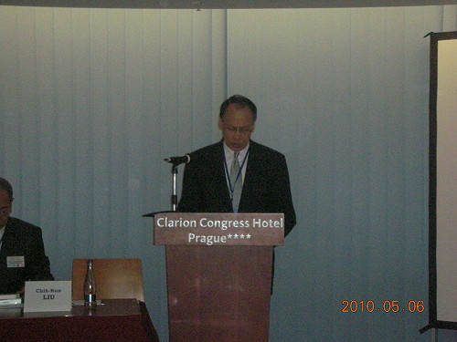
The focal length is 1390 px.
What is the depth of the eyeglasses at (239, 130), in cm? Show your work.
Edge pixels: (219, 128), (254, 128)
Actual size ≈ 16.6 cm
Size in the image = 254 − 219 = 35 px
Depth = focal length × actual size ÷ size in the image = 1390 × 16.6 ÷ 35 = 659.3 cm
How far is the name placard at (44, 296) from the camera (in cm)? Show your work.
Edge pixels: (24, 297), (71, 296)
Actual size ≈ 21.3 cm
Size in the image = √((71 − 24)² + (297 − 296)²) = 47 px
Depth = focal length × actual size ÷ size in the image = 1390 × 21.3 ÷ 47 = 629.9 cm
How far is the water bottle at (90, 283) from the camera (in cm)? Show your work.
Edge pixels: (90, 259), (89, 307)
Actual size ≈ 21.9 cm
Size in the image = √((90 − 89)² + (307 − 259)²) = 48 px
Depth = focal length × actual size ÷ size in the image = 1390 × 21.9 ÷ 48 = 634.2 cm
